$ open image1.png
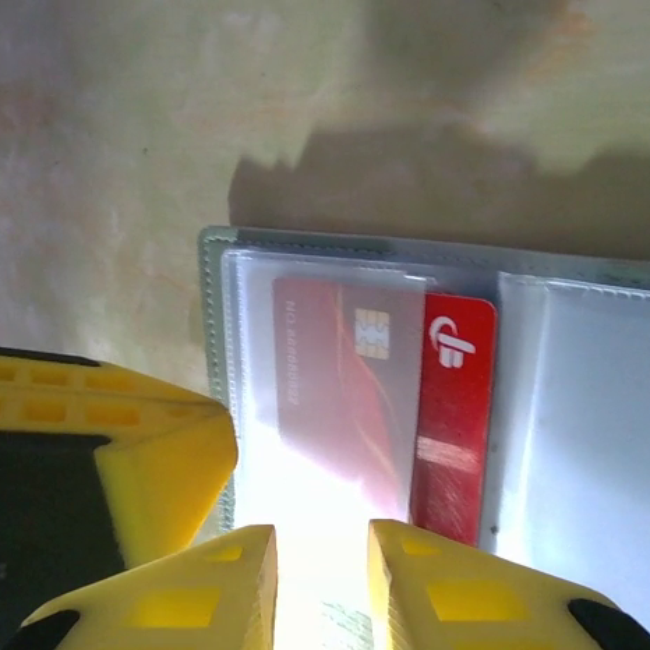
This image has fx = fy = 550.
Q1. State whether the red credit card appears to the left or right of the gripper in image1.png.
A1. right

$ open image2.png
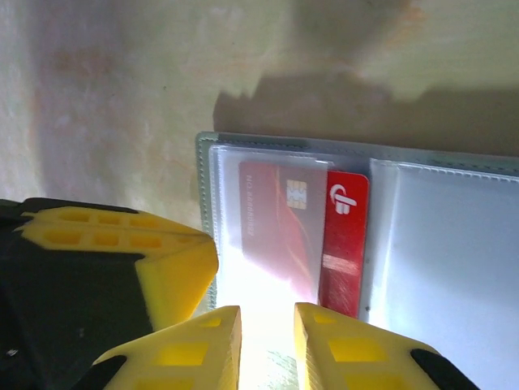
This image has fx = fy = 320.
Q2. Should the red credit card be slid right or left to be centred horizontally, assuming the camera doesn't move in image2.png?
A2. left

